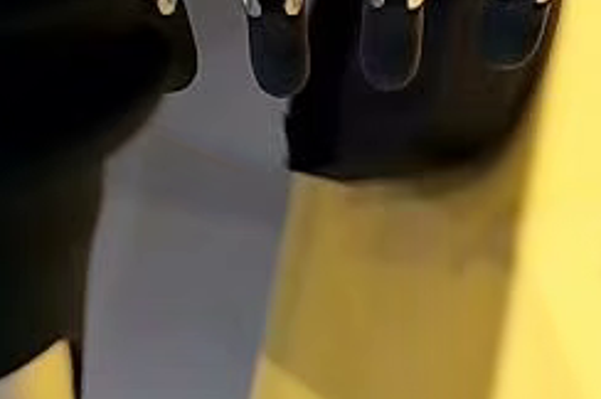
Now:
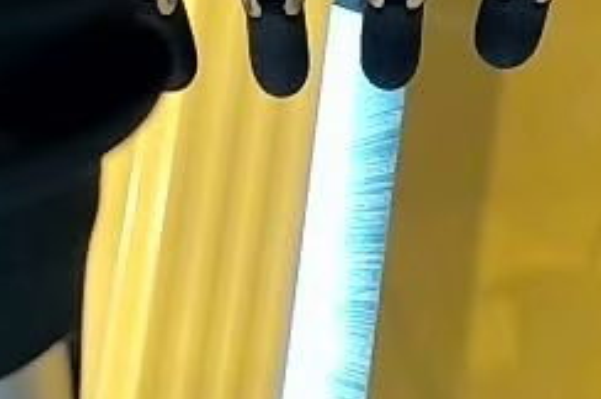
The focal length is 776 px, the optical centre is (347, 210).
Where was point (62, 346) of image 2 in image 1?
on the gripper
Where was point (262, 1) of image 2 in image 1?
on the gripper
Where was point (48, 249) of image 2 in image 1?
on the gripper
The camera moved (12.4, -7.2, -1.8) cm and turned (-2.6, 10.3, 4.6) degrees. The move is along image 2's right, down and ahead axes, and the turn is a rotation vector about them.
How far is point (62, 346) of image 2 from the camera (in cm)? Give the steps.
In image 1: it moves with the camera, so can't triangulate
Depth by eye ≈ 8.6 cm
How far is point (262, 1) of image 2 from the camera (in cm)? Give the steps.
In image 1: it moves with the camera, so can't triangulate
Depth by eye ≈ 15.9 cm
